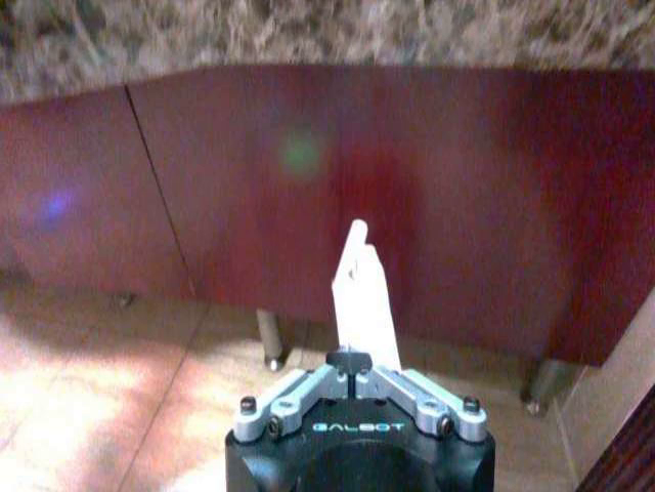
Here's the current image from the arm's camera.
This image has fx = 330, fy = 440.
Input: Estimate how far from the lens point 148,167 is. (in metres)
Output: ~0.547 metres
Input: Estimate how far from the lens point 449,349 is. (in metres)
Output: ~0.839 metres
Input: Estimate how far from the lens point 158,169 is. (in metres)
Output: ~0.548 metres
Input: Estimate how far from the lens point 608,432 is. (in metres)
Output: ~0.570 metres
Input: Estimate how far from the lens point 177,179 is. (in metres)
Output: ~0.551 metres
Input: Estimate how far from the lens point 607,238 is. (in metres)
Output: ~0.460 metres
